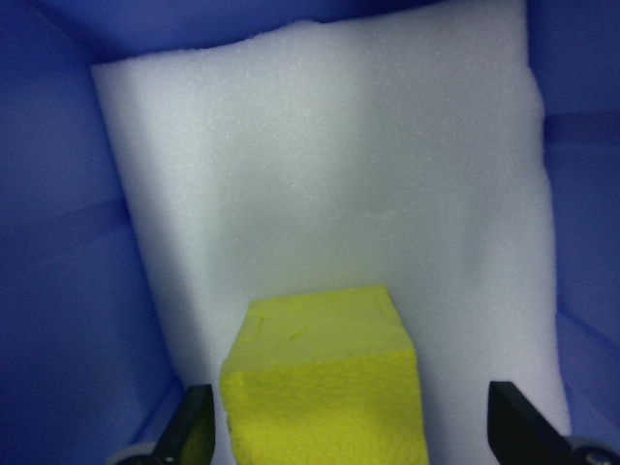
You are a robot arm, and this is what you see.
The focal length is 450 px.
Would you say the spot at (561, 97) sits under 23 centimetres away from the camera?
Yes
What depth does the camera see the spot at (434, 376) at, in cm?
That's 19.5 centimetres.
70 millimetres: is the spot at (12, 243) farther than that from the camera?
Yes
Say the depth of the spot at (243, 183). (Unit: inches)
Looks like 7.1 inches.
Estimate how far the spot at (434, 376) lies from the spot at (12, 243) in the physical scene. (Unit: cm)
Straight line: 16.4 centimetres.
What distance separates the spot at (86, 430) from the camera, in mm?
Estimated at 139 millimetres.
